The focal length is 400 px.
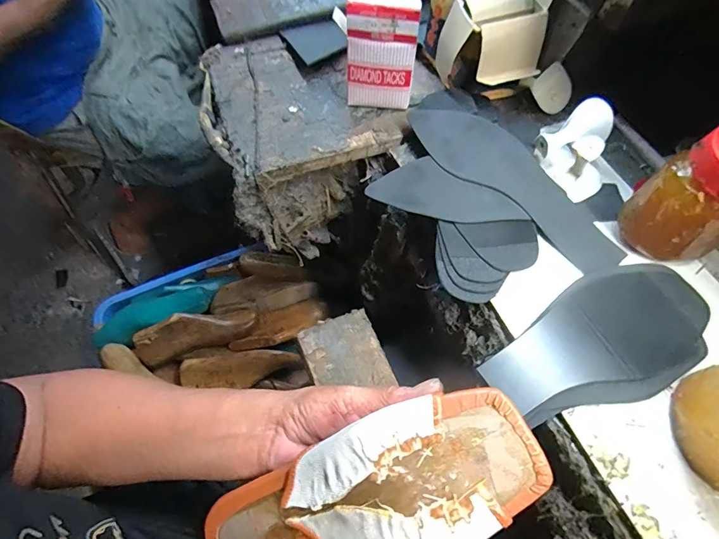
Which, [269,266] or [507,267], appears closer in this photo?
[507,267]

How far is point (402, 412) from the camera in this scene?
246 millimetres

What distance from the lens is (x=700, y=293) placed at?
358 millimetres

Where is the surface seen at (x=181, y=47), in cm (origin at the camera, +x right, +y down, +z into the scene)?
(-41.5, -51.9, 92.1)

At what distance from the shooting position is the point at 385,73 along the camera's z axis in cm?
43.9

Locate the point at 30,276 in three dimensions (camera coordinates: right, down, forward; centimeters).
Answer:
(-102.1, 2.3, 122.5)

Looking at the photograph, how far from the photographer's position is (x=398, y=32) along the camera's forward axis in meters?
0.40

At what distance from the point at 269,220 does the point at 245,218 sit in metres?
0.03

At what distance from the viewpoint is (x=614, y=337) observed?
332 millimetres

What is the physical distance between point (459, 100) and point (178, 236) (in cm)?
88.9

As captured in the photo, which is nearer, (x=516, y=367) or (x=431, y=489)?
(x=431, y=489)

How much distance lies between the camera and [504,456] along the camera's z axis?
240 mm

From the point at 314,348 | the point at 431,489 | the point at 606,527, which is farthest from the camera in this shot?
the point at 314,348

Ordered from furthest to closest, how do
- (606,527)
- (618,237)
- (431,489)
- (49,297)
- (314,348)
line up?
(49,297) > (314,348) > (618,237) > (606,527) > (431,489)

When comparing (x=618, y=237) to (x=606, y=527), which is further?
(x=618, y=237)

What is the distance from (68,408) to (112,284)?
0.94 meters

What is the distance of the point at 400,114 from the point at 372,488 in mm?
403

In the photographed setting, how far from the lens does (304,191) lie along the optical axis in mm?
483

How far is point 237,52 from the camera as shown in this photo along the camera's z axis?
0.53m

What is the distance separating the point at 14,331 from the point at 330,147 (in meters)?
1.19

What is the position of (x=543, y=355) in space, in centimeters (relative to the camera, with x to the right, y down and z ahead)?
(15.3, 7.1, 32.7)

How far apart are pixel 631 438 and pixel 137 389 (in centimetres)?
40.2

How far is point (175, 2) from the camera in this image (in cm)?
88.0
